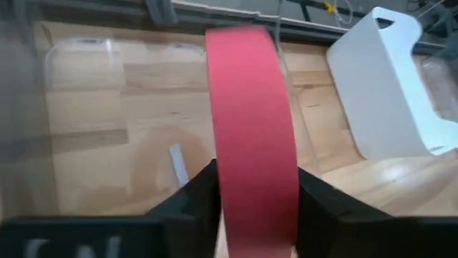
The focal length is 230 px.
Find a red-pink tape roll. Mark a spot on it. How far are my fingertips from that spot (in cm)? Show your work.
Where the fingertips would meet: at (252, 171), depth ≈ 11.0 cm
Red-pink tape roll: at (250, 122), depth ≈ 7.3 cm
Forward = object depth - fingertip depth = 7.3 - 11.0 = -3.7 cm
Right of the fingertips ≈ -0.4 cm
Down from the fingertips ≈ -2.2 cm
Total distance = sqrt(forward^2 + right^2 + down^2) = sqrt((-3.7)^2 + (-0.4)^2 + (-2.2)^2) = 4.3 cm
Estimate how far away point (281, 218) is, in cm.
7.5
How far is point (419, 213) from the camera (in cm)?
36.1
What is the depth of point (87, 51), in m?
0.190
